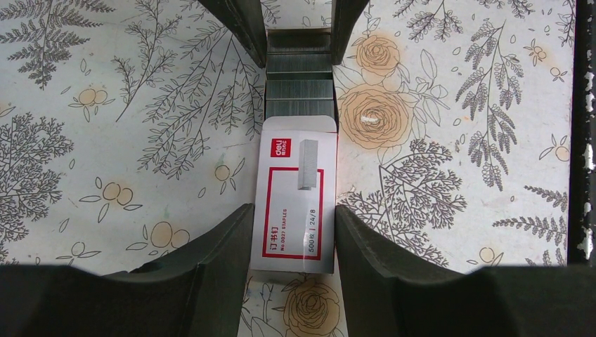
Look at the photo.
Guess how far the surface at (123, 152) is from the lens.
Approx. 16.3 cm
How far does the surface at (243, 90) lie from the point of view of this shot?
Approx. 17.3 cm
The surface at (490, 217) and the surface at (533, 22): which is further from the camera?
The surface at (533, 22)
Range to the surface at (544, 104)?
Approx. 17.0 cm
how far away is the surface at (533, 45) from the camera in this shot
Approx. 18.1 cm
